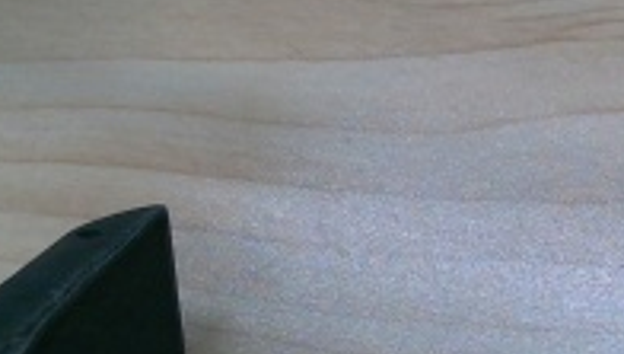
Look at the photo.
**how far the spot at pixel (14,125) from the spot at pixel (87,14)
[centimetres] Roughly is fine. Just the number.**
2

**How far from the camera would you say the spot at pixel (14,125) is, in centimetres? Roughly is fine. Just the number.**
9

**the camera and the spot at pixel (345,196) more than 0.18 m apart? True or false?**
False

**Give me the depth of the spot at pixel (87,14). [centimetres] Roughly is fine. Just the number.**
10

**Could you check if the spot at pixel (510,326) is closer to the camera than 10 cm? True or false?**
True

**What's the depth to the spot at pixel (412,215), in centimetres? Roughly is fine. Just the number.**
8

